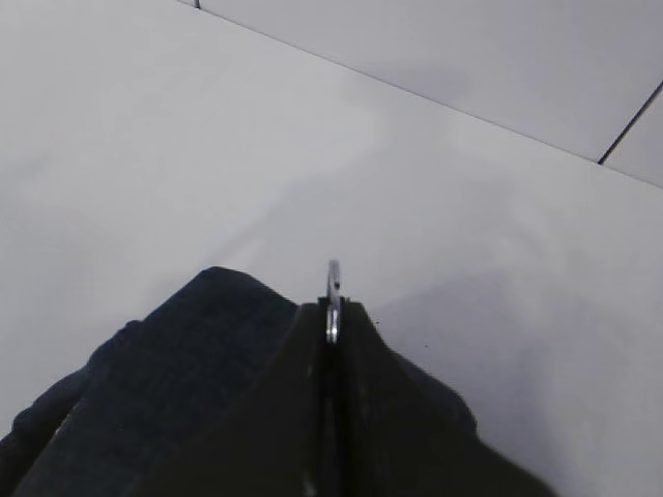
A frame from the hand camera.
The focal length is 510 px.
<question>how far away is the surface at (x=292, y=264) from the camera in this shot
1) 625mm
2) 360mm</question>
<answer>2</answer>
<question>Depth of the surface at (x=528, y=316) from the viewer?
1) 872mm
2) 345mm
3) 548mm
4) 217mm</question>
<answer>2</answer>
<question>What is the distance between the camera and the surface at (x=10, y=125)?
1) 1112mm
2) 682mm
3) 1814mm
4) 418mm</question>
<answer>4</answer>
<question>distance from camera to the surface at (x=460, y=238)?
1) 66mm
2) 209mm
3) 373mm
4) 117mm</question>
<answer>3</answer>
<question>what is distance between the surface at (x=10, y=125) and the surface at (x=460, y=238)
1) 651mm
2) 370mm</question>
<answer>2</answer>
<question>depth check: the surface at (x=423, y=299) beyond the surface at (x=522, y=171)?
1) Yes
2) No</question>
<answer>2</answer>
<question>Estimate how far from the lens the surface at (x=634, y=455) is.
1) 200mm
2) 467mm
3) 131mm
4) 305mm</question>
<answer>4</answer>
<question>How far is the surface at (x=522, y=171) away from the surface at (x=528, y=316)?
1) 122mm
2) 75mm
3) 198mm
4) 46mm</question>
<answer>1</answer>
